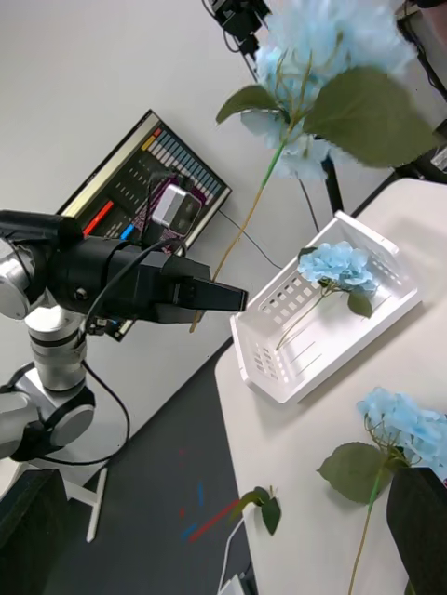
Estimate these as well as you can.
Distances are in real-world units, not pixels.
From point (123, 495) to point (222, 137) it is 8.2 ft.
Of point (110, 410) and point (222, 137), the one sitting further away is point (110, 410).
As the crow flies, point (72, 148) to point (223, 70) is 3.1 ft.
